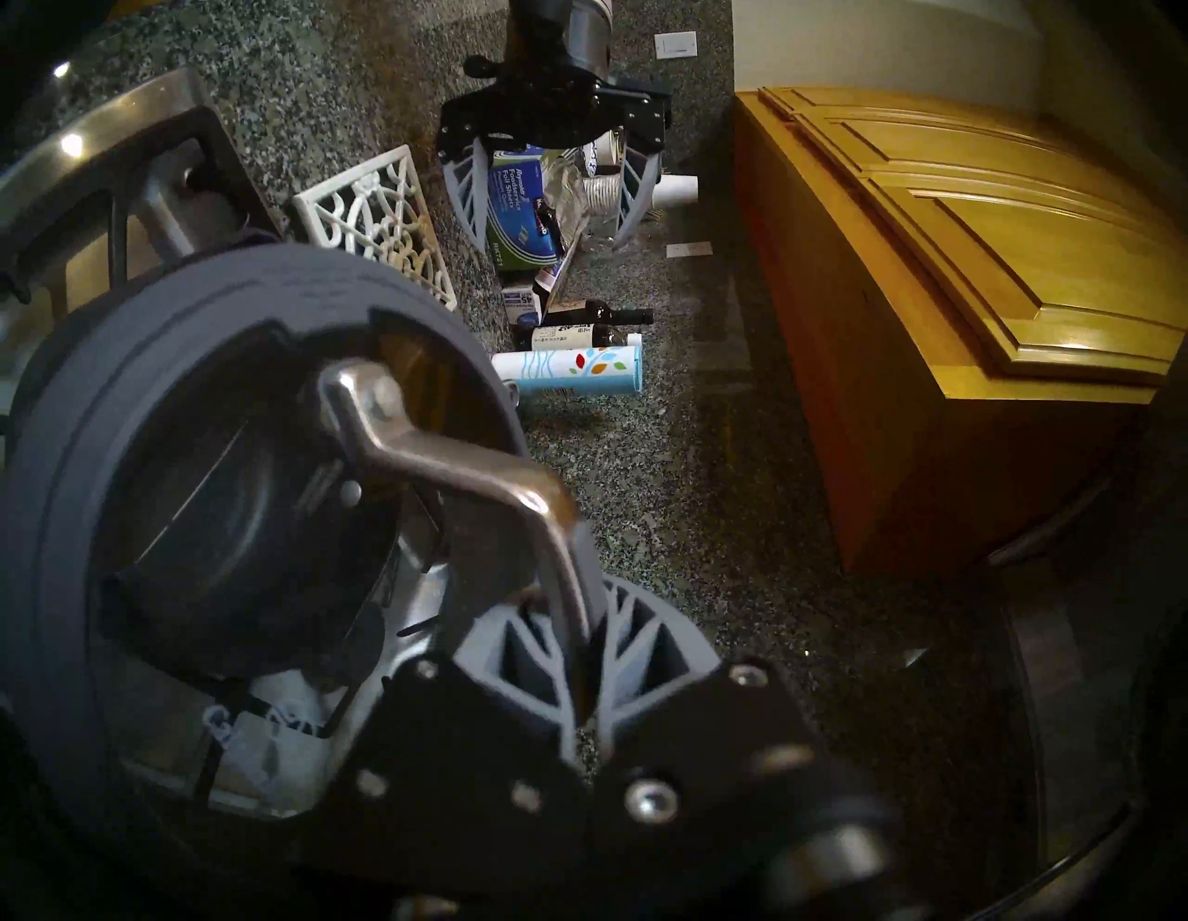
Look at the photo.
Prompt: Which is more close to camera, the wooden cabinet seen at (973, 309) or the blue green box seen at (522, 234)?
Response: The wooden cabinet

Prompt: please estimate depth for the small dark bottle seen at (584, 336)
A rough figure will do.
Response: 71 cm

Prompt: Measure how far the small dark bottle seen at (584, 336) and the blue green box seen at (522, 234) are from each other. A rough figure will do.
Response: 18 cm

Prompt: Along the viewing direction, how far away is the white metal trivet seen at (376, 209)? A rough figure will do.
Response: 36 cm

